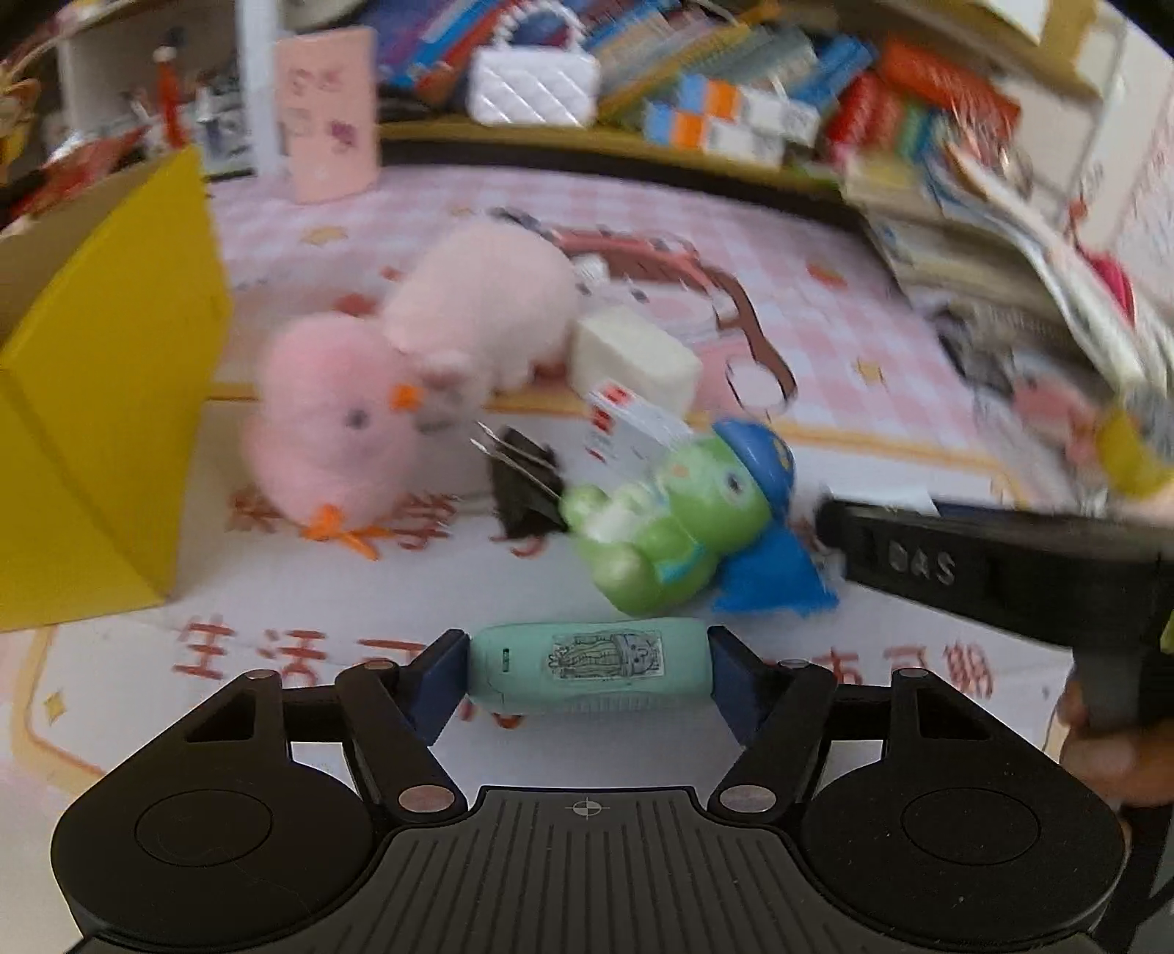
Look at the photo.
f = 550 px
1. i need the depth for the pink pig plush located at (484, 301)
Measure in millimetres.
202 mm
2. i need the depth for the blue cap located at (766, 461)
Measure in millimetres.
163 mm
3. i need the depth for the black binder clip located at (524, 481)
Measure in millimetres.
202 mm
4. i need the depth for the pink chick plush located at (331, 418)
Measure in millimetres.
141 mm
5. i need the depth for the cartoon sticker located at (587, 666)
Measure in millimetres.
132 mm
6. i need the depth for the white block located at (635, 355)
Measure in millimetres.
222 mm
